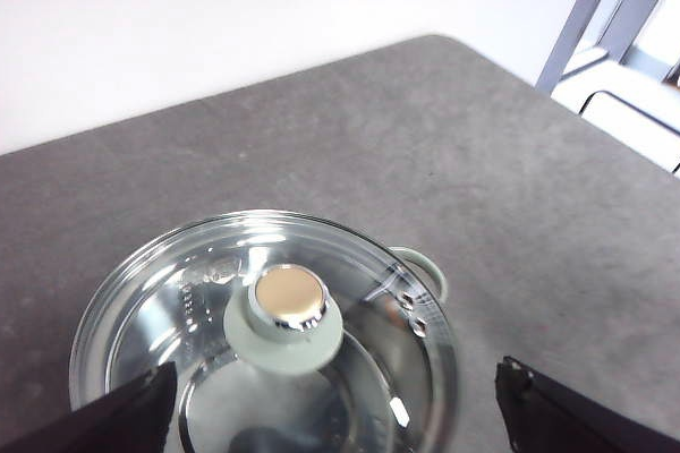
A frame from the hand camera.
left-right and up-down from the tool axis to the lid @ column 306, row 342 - Left: 1.9 centimetres and down: 7.2 centimetres
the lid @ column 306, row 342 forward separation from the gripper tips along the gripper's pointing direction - 15.2 centimetres
